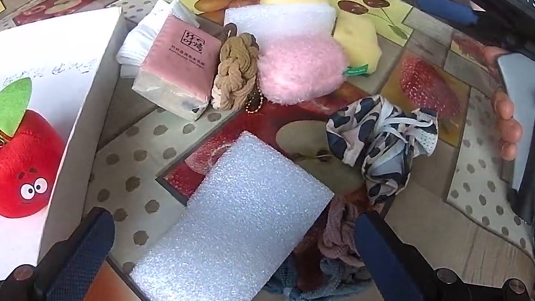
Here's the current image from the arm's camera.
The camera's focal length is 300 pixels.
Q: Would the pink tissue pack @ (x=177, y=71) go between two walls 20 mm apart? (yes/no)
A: no
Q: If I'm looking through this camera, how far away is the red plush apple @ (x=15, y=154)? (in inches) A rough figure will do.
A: It's 5 in away.
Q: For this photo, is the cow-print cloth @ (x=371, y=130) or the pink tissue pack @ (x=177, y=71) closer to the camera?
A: The cow-print cloth is closest.
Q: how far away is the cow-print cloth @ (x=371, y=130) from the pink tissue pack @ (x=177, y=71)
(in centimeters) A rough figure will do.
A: About 12 cm.
